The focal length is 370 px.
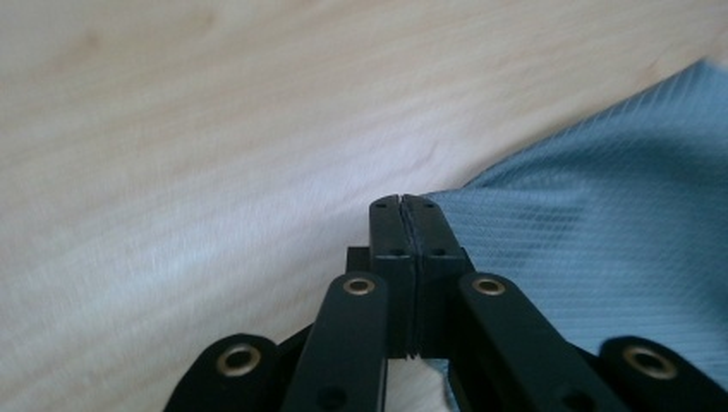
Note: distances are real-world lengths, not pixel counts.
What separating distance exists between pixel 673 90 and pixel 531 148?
0.07 meters

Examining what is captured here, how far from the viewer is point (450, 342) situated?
0.253 ft

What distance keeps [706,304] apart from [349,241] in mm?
113

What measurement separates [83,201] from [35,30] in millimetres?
75

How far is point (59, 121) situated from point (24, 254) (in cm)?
4.6

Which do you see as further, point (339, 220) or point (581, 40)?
point (581, 40)

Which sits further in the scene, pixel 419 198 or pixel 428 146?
pixel 428 146

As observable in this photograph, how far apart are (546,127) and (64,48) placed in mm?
187

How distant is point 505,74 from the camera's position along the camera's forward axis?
0.16 m

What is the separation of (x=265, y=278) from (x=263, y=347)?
5.3cm

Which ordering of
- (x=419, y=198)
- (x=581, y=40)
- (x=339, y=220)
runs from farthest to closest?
(x=581, y=40) > (x=339, y=220) > (x=419, y=198)

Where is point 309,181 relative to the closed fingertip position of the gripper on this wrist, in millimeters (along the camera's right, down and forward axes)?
(-28, -16, 14)

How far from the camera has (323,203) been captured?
125 mm

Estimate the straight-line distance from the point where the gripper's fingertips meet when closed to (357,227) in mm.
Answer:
15

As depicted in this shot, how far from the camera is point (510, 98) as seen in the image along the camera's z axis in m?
0.16

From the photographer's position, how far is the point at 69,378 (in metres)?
0.10

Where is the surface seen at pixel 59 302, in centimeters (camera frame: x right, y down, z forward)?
(-8.3, 2.6, 10.1)

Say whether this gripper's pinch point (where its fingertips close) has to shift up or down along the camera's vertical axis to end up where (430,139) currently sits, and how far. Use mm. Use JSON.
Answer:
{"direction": "up", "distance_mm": 33}

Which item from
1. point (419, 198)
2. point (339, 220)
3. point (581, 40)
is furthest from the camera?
point (581, 40)

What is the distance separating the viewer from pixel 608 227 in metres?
0.12

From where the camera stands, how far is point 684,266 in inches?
4.79

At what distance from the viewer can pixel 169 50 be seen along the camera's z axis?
141 mm

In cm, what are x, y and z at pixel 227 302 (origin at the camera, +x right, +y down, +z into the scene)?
(-4.0, 2.8, 10.7)

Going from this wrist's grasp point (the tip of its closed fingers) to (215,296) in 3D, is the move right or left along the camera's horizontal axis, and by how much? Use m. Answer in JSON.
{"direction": "left", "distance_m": 0.053}

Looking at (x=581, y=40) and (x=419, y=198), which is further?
(x=581, y=40)

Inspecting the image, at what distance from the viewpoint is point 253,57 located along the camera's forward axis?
0.14m

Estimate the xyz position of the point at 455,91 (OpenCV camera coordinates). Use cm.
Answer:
(3.8, -4.7, 15.4)
